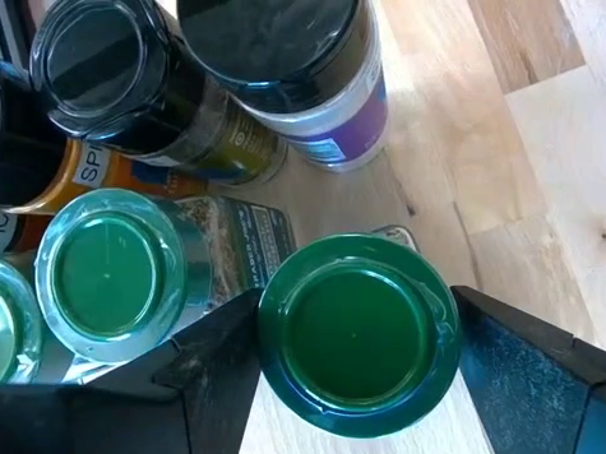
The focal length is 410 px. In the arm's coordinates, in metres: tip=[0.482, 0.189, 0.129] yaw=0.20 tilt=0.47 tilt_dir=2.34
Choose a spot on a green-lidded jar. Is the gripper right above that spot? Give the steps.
Green-lidded jar: at (357, 333)
Spot straight below the gripper: (361, 305)
Gap right in the image ≈ 0.004 m
Gap up in the image ≈ -0.003 m
Image right, in the arm's axes = (cos(yaw), sin(yaw)) = (cos(0.20), sin(0.20)) = (0.980, 0.199)
Image up, in the arm's axes = (-sin(yaw), cos(yaw)) = (-0.199, 0.980)
Move = gap right * image right + gap up * image up = 0.004 * (0.980, 0.199) + (-0.003) * (-0.199, 0.980) = (0.005, -0.002) m
Goal = tip + move = (0.482, 0.189) + (0.005, -0.002) = (0.487, 0.187) m
Length of the move = sqrt(0.005^2 + (-0.002)^2) = 0.005 m
Lined up (within 0.02 m)? 0.005 < 0.02, so yes
